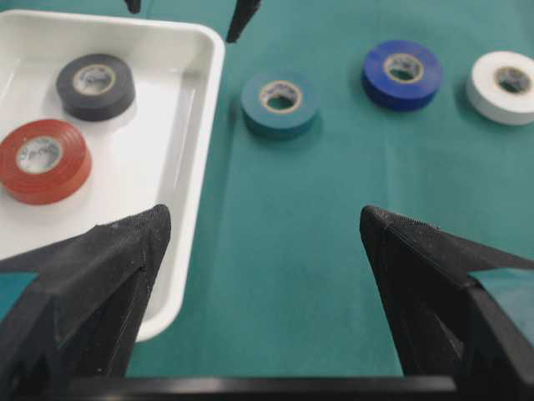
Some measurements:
Would the black tape roll seen at <95, 88> go between two walls 30 millimetres apart? (yes/no)
=> No
How wide do my fingers need to spread to hold the blue tape roll seen at <401, 77>, in millimetres? A rough figure will do.
=> 72 millimetres, roughly.
how far apart the blue tape roll seen at <401, 77> and the black tape roll seen at <95, 88>
(in millimetres) A rough figure will do.
=> Looks like 293 millimetres.
